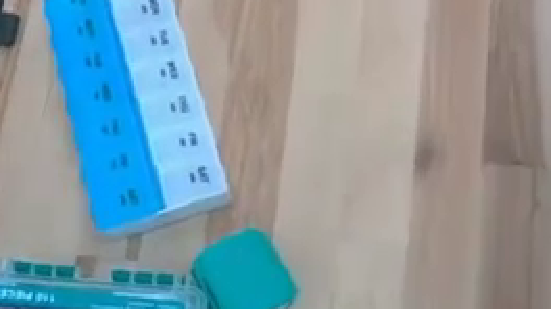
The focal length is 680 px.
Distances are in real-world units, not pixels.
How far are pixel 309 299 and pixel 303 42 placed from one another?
186mm

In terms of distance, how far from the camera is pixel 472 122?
47.3 cm

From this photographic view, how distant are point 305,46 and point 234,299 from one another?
7.79 inches

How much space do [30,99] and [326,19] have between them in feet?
0.745

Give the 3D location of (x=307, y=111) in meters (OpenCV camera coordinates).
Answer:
(0.021, -0.029, 0.485)

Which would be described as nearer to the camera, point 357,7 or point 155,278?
point 155,278

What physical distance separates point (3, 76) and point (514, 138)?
37.3cm

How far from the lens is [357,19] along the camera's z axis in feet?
1.664

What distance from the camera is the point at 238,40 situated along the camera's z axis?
0.509m

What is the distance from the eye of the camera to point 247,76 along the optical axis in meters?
0.498

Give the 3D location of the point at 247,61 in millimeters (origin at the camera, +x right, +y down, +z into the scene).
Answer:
(-22, -66, 503)

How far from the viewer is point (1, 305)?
0.401 metres

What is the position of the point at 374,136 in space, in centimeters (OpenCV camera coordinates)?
(6.6, -1.1, 47.5)

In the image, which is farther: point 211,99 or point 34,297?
point 211,99

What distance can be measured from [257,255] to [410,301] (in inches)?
4.12

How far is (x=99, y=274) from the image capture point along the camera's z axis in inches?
17.82

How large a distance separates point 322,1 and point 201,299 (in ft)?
0.788

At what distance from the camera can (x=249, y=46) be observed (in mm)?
507

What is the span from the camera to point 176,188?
437mm

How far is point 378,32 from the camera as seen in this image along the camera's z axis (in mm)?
503

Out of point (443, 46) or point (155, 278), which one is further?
point (443, 46)
